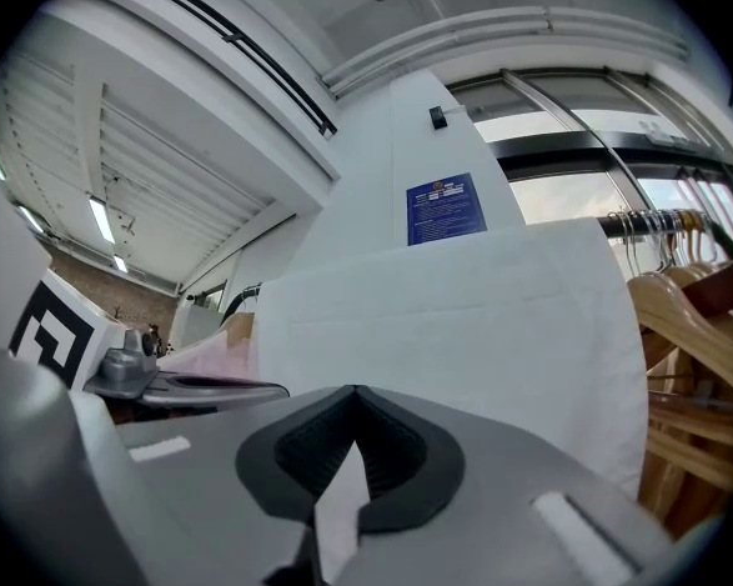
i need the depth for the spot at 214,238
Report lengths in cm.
207.3

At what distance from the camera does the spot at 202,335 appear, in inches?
35.6

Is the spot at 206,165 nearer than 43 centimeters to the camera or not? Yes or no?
No.

